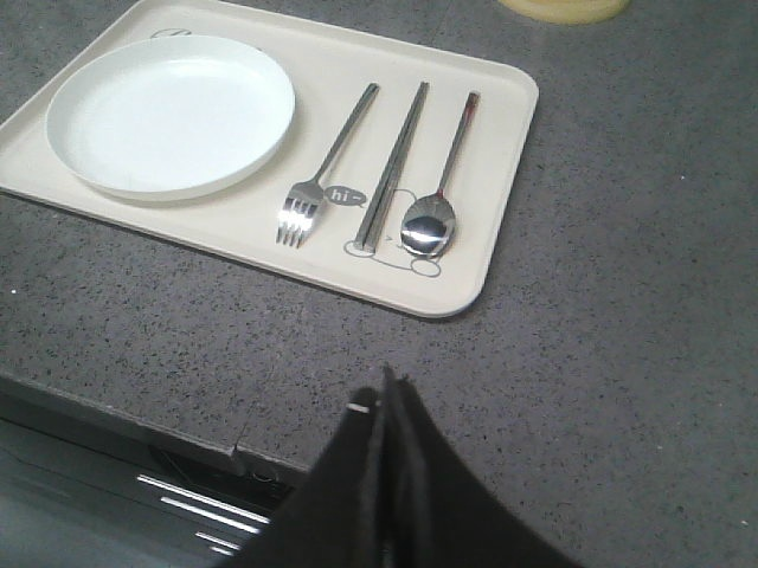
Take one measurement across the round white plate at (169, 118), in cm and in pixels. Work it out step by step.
Actual span ≈ 18.0 cm
Edge pixels: (46, 131), (293, 106)
Span in the image = √((293 − 46)² + (131 − 106)²) = 248 px
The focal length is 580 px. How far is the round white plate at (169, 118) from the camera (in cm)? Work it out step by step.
Distance = focal length × actual span ÷ span in the image = 580 × 18.0 ÷ 248 = 42.1 cm
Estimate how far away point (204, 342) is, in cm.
35.2
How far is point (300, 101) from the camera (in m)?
0.482
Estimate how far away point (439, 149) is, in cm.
45.4
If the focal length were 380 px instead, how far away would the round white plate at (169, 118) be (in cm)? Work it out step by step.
Distance = focal length × actual span ÷ span in the image = 380 × 18.0 ÷ 248 = 27.6 cm
